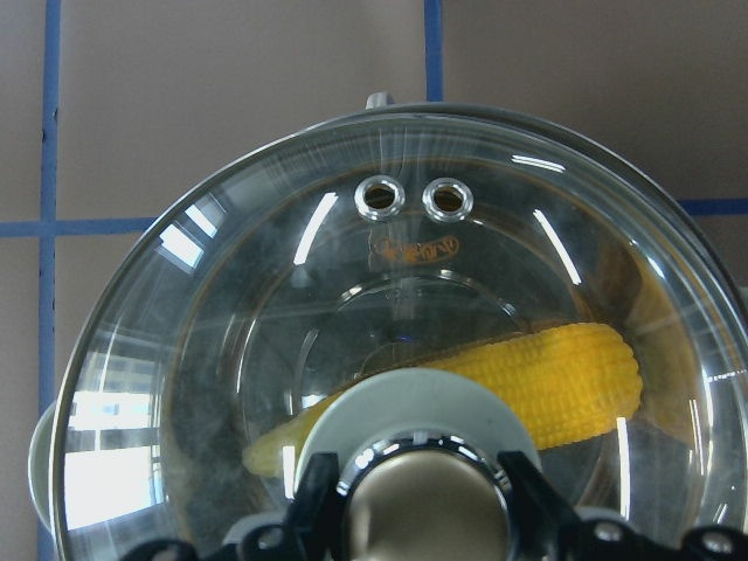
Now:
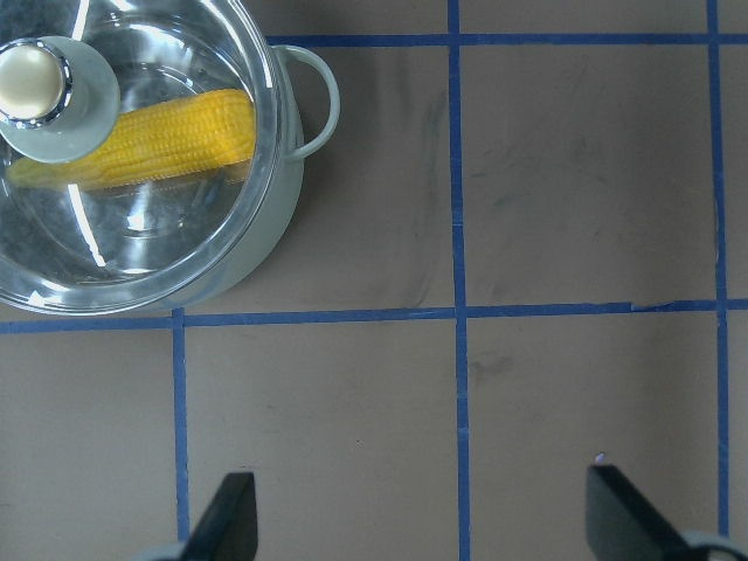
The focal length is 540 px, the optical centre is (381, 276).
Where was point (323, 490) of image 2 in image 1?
out of view
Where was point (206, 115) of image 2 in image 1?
[577, 381]
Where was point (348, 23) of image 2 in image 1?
[679, 186]
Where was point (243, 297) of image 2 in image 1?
out of view
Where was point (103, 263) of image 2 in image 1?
out of view
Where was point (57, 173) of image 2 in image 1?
hidden
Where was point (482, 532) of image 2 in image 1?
out of view
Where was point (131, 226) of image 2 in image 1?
hidden
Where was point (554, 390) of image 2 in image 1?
out of view
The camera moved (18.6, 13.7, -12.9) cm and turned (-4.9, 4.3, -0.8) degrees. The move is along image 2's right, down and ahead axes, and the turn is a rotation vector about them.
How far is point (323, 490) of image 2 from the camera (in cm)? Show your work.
In image 1: out of view, so can't triangulate
Depth by eye: about 46.8 cm
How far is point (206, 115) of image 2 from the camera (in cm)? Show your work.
In image 1: (577, 381)
Lens distortion: small
Corrected for the turn = (577, 381) rotated by (4.9, -4.3, 0.8) degrees = (529, 334)
Shift in x = 529 - 206 = 323 px
Pixels from centre = 529 - 381 = 148 px
Depth = (focal length * move right - pixels from centre * move ahead) / shift = (540 * 18.6 - 148 * (-12.9)) / 323 = (10044 - (-1909.2)) / 323 = 11953.2 / 323 = 37.0 cm
